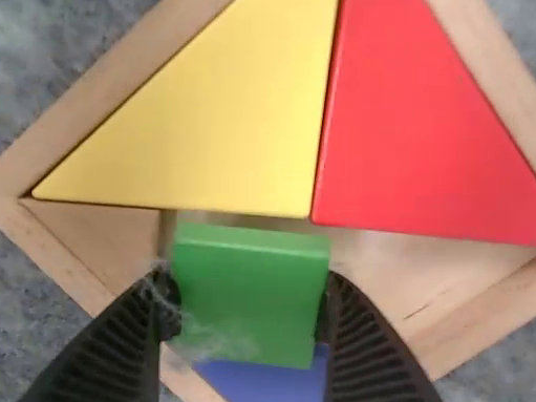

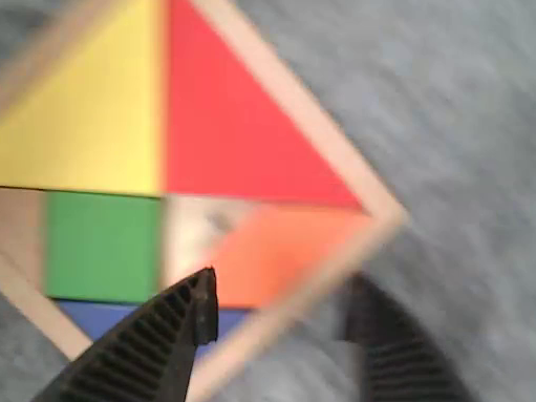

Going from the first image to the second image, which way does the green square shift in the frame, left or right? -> Left
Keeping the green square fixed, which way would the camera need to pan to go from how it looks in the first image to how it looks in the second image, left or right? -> Right
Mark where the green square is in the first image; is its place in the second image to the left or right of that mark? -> Left
